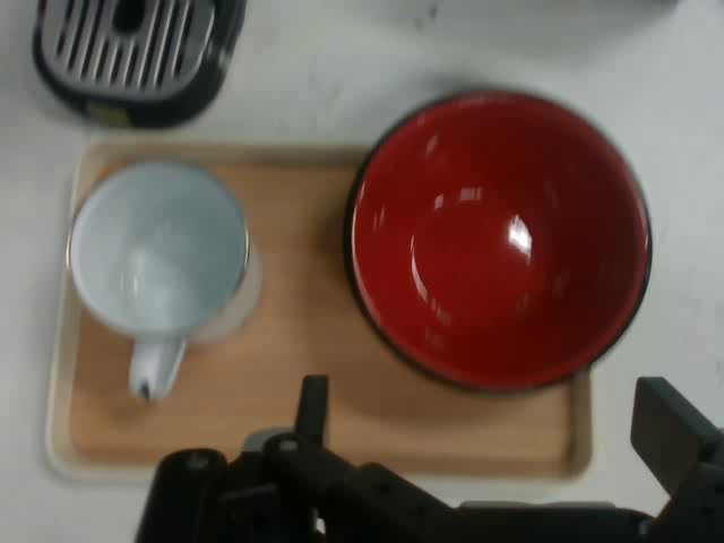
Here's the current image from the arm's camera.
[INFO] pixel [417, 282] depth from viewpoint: 0.384 m.
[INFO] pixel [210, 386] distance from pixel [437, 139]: 0.184 m.
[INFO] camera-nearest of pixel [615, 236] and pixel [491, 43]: Pixel [615, 236].
